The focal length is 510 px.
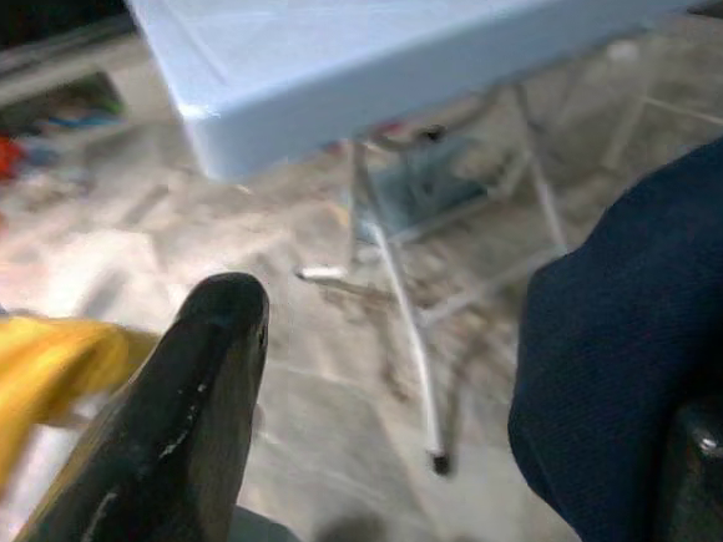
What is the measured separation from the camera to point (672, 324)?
67mm

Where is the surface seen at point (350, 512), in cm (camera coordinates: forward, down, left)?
(83.2, 39.4, 1.7)

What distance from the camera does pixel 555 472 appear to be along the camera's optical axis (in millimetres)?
81

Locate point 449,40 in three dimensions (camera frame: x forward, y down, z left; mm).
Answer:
(279, -129, -49)

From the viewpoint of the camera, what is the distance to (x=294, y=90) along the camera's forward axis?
269mm

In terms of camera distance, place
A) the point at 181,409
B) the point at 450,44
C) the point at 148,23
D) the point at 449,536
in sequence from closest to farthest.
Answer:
the point at 181,409 → the point at 450,44 → the point at 148,23 → the point at 449,536

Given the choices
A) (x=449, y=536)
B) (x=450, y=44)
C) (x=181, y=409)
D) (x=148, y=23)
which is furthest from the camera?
(x=449, y=536)

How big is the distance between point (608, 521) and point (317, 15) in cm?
36.3

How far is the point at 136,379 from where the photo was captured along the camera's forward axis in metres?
0.07

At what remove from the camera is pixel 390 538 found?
0.80 m

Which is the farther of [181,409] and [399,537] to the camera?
[399,537]

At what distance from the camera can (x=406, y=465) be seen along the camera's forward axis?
2.844 feet

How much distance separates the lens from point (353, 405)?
962 millimetres

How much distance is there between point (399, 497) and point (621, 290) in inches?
33.21

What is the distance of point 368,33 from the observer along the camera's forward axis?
1.013 ft

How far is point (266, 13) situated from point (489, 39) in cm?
19.4

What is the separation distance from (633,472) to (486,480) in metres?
0.83

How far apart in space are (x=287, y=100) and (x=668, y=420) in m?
0.24

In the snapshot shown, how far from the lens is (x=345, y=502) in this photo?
0.84m

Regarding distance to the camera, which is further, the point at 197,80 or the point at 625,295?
the point at 197,80

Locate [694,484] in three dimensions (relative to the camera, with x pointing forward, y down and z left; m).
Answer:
(0.063, 0.027, -0.042)

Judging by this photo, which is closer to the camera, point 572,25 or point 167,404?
point 167,404
